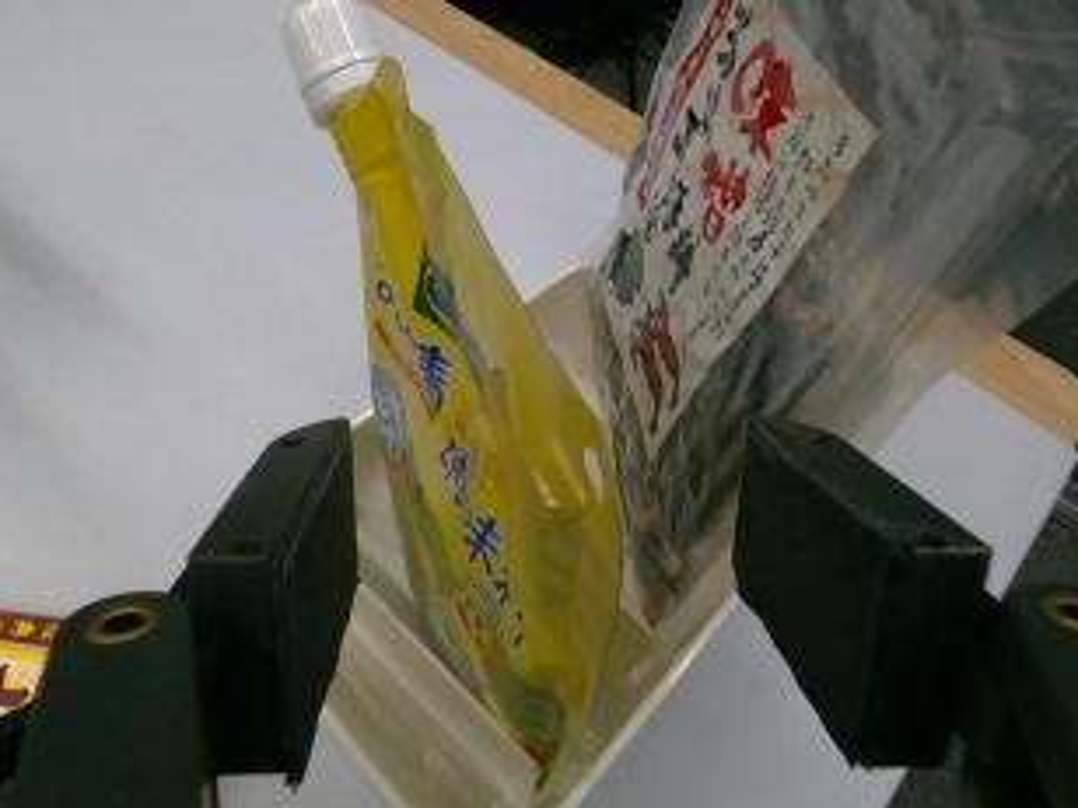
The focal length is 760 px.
length estimate for the yellow pouch:
5.9 inches
farther target (the yellow pouch, the cream plastic tray):
the cream plastic tray
